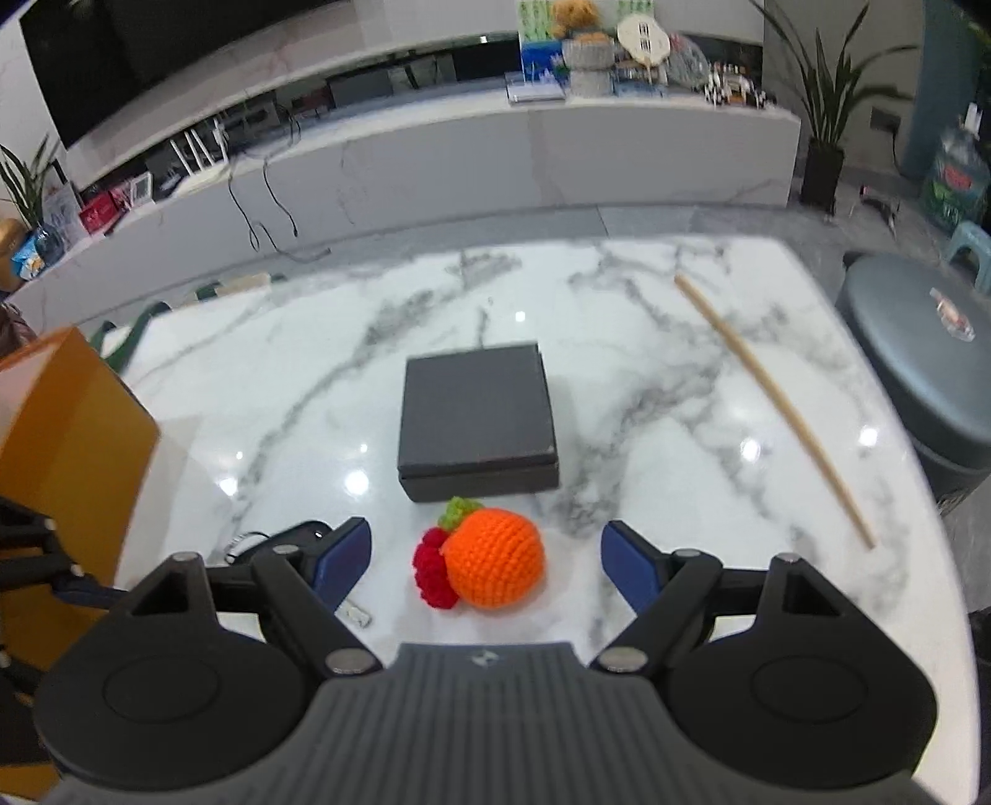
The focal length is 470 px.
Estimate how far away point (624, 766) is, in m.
0.037
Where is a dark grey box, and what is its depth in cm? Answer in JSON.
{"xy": [475, 418], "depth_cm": 21.9}
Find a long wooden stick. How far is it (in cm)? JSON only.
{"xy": [780, 402], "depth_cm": 23.4}
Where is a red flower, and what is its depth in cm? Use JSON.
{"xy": [435, 573], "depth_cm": 18.1}
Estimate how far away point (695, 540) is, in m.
0.199
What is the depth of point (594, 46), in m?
0.883
